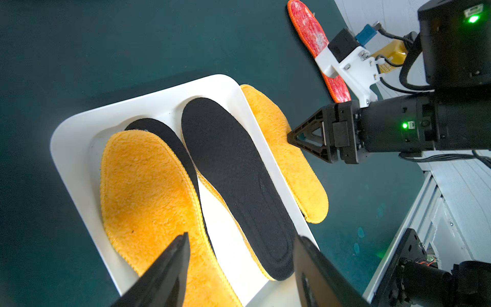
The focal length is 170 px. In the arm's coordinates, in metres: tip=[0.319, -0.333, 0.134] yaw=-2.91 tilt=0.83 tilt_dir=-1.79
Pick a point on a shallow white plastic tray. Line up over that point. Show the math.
Shallow white plastic tray: pixel (80, 136)
Where the gripper would land: (204, 224)
Error right in the image: about -0.115 m
Error up in the image: about 0.074 m
Image right, in the arm's axes = (cos(yaw), sin(yaw)) = (cos(-2.91), sin(-2.91)) = (-0.973, -0.230)
Image up, in the arm's axes = (-sin(yaw), cos(yaw)) = (0.230, -0.973)
Move = error right * image right + error up * image up = -0.115 * (-0.973, -0.230) + 0.074 * (0.230, -0.973) = (0.129, -0.046) m
New position = tip + move = (0.319, -0.333) + (0.129, -0.046) = (0.448, -0.379) m
Length of the move = sqrt(0.129^2 + (-0.046)^2) = 0.137 m
Lined up to begin with (within 0.02 m)? 0.137 >= 0.02, so no
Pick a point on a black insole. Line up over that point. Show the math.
Black insole: pixel (220, 146)
Where the gripper would land: (204, 224)
Error right in the image: about 0.016 m
Error up in the image: about 0.080 m
Image right, in the arm's axes = (cos(yaw), sin(yaw)) = (cos(-2.91), sin(-2.91)) = (-0.973, -0.230)
Image up, in the arm's axes = (-sin(yaw), cos(yaw)) = (0.230, -0.973)
Move = error right * image right + error up * image up = 0.016 * (-0.973, -0.230) + 0.080 * (0.230, -0.973) = (0.003, -0.082) m
New position = tip + move = (0.319, -0.333) + (0.003, -0.082) = (0.322, -0.415) m
Length of the move = sqrt(0.003^2 + (-0.082)^2) = 0.082 m
Lined up to begin with (within 0.02 m)? 0.082 >= 0.02, so no
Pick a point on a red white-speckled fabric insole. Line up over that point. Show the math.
Red white-speckled fabric insole: pixel (309, 30)
Where the gripper would land: (204, 224)
Error right in the image: about 0.196 m
Error up in the image: about 0.332 m
Image right, in the arm's axes = (cos(yaw), sin(yaw)) = (cos(-2.91), sin(-2.91)) = (-0.973, -0.230)
Image up, in the arm's axes = (-sin(yaw), cos(yaw)) = (0.230, -0.973)
Move = error right * image right + error up * image up = 0.196 * (-0.973, -0.230) + 0.332 * (0.230, -0.973) = (-0.114, -0.368) m
New position = tip + move = (0.319, -0.333) + (-0.114, -0.368) = (0.205, -0.701) m
Length of the move = sqrt((-0.114)^2 + (-0.368)^2) = 0.385 m
Lined up to begin with (within 0.02 m)? 0.385 >= 0.02, so no
